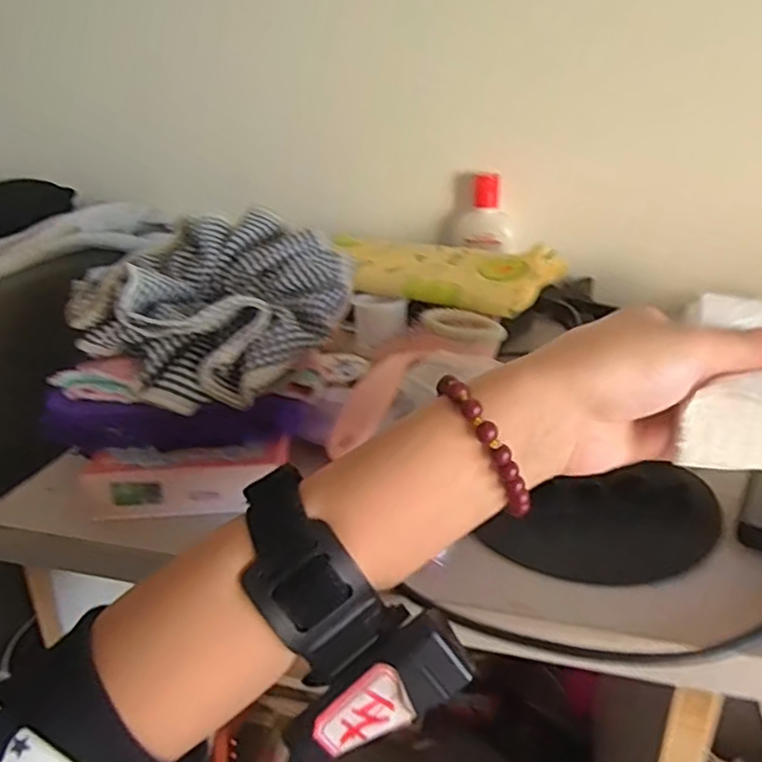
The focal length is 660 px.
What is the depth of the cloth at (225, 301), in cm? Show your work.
Edges: (65, 312), (346, 312)
Physical span ~ 15.9 cm
Span in pixels = 346 - 65 = 281 px
Depth = focal length * physical span / span in pixels = 660 * 15.9 / 281 = 37.3 cm
